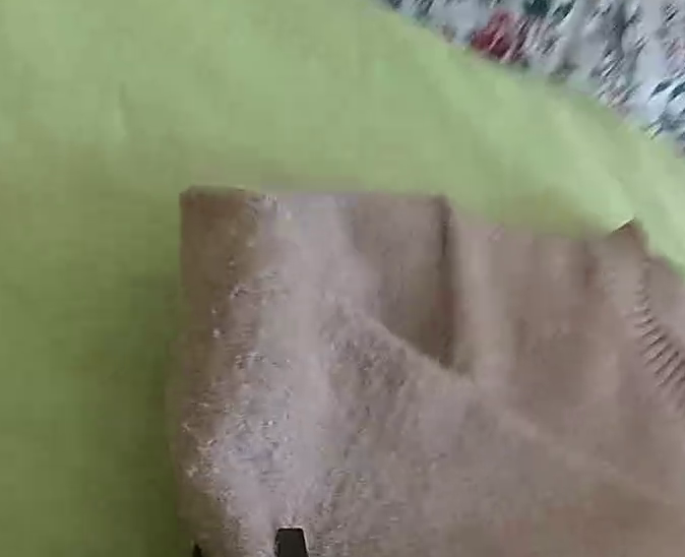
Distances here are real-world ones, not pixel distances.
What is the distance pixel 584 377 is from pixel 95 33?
211mm

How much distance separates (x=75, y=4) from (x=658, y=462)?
27.3cm

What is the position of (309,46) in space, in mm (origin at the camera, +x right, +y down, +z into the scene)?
(-11, -96, 245)

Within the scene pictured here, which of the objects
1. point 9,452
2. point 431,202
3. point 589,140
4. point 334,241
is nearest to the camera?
point 9,452

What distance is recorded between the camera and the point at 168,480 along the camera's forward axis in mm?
132

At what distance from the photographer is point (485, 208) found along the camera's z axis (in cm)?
24.1

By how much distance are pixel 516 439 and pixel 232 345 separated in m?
0.086

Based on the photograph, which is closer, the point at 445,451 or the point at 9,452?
the point at 9,452

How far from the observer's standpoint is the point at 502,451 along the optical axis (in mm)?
161

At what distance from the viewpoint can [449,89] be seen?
26.7 centimetres

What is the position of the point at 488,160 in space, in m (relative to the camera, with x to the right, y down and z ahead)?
(0.061, -0.050, 0.256)

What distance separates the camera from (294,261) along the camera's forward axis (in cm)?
14.6

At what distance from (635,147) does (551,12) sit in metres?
0.084

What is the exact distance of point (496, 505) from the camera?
0.494 ft

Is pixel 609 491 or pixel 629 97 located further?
pixel 629 97

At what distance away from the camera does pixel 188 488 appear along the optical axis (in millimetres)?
110

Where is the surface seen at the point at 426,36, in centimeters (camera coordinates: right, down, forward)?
(4.2, -11.4, 27.9)

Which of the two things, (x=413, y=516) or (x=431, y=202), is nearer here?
(x=413, y=516)

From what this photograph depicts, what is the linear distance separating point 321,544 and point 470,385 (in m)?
0.064

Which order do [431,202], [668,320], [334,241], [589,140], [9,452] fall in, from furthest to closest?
[589,140], [668,320], [431,202], [334,241], [9,452]

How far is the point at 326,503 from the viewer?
0.416 ft

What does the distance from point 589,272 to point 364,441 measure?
0.135 metres

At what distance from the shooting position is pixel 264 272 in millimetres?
140
